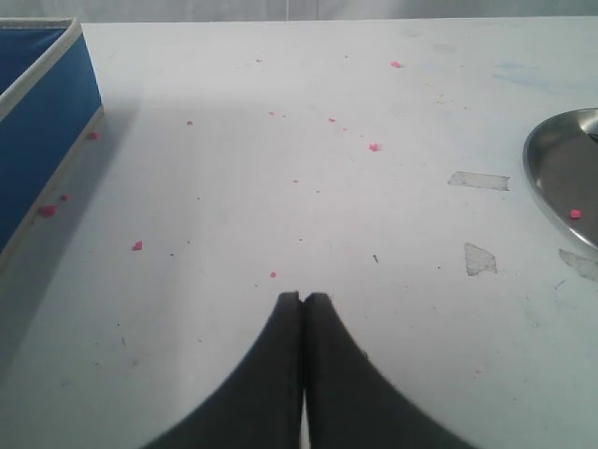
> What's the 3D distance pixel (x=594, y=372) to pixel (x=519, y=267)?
8.0 cm
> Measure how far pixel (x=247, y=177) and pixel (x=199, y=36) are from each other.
31.6 cm
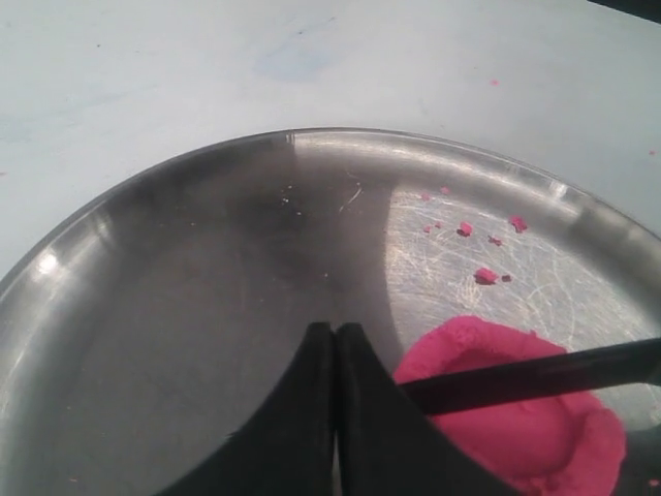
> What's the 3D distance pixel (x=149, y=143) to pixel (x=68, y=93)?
6.2 cm
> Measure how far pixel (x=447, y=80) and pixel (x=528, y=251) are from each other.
16.3 cm
